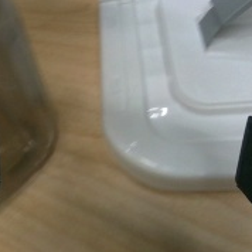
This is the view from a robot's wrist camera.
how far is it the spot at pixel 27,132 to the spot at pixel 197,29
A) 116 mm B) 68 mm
A) 116 mm
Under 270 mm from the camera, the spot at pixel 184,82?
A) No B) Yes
B) Yes
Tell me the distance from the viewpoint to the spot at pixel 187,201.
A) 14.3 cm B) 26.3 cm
A) 14.3 cm
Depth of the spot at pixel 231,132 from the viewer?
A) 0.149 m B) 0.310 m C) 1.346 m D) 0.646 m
A) 0.149 m
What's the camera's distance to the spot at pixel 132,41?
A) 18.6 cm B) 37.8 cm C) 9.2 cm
A) 18.6 cm
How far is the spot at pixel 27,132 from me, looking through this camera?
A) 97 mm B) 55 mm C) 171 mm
C) 171 mm
